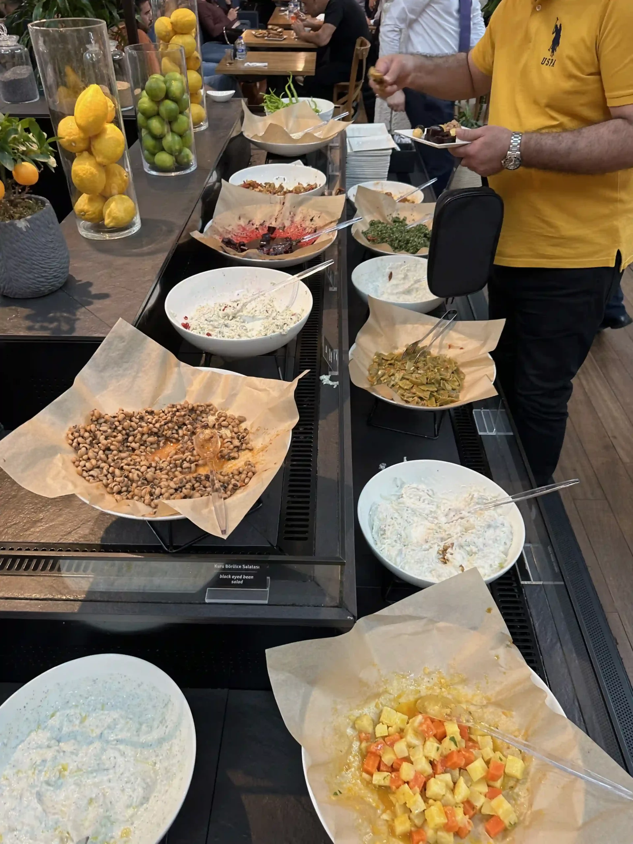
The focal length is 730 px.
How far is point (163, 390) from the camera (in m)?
1.20
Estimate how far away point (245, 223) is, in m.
1.74
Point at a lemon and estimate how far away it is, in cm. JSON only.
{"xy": [91, 110], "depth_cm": 135.9}
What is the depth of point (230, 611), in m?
1.03
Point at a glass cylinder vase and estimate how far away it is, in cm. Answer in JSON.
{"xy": [88, 124], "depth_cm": 137.6}
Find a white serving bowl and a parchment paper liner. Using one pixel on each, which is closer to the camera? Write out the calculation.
White serving bowl: at (440, 484), depth ≈ 135.4 cm
Parchment paper liner: at (413, 328), depth ≈ 161.9 cm
Comparison: 135.4 < 161.9
Closer to the camera: white serving bowl
